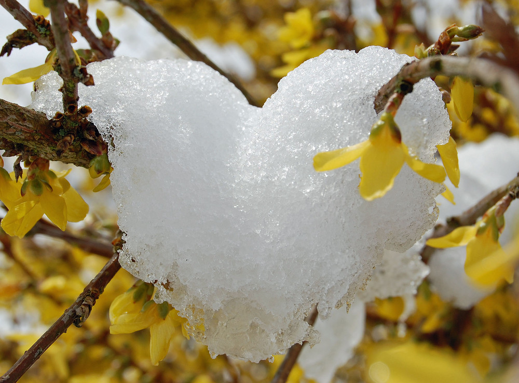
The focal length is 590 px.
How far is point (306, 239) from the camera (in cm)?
14.6
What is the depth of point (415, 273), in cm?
20.7
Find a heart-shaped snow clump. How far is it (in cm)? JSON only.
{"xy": [256, 187], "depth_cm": 15.1}
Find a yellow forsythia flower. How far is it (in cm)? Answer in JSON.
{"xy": [379, 160], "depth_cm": 12.8}
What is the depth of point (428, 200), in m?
0.148
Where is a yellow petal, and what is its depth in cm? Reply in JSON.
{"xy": [380, 165], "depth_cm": 12.8}
